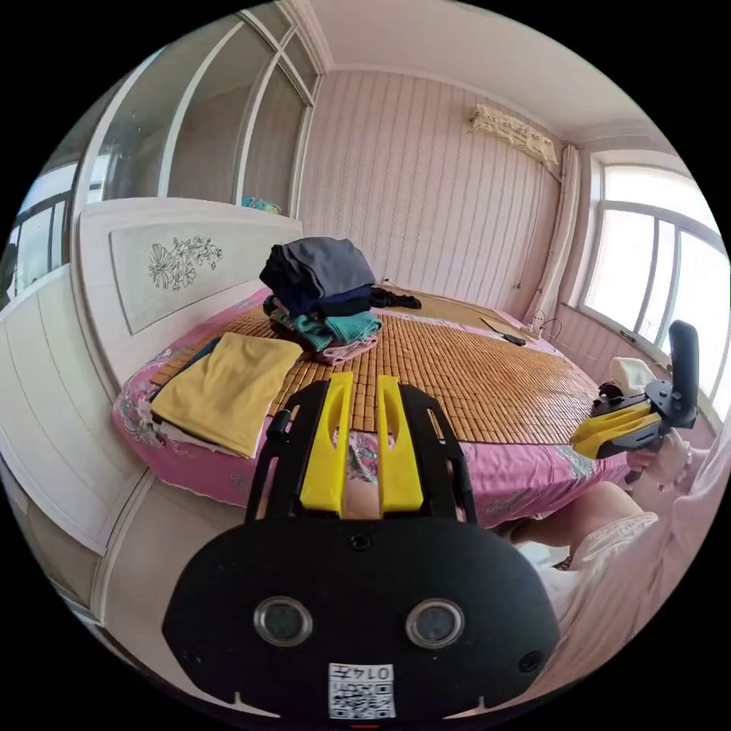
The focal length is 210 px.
**What is the distance between the camera and the spot at (x=306, y=267) in meters? Format: JSON**
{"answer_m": 0.48}

**Which one is closer up, the spot at (x=516, y=307) or the spot at (x=343, y=276)? Format: JSON**
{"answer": "spot at (x=343, y=276)"}

**How much distance lies between the spot at (x=306, y=267) and the spot at (x=516, y=307), point to point in meters? Format: JSON**
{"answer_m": 2.41}

**Depth estimate for the spot at (x=419, y=262), please. Answer in meters. Format: JSON**
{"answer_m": 1.93}

